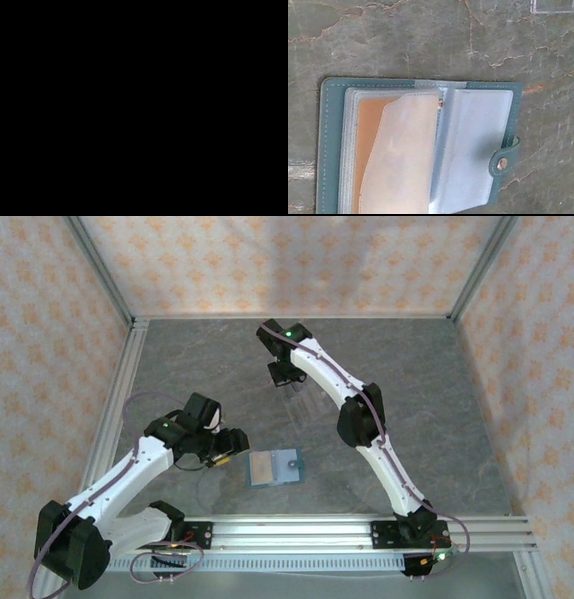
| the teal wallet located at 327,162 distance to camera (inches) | 6.9 |
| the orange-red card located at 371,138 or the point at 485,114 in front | orange-red card located at 371,138 |
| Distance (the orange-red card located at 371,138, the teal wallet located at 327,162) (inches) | 1.2 |
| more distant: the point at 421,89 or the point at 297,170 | point at 421,89 |
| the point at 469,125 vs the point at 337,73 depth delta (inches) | 2.2 |
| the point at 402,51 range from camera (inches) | 7.5 |
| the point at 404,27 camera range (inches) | 7.4 |
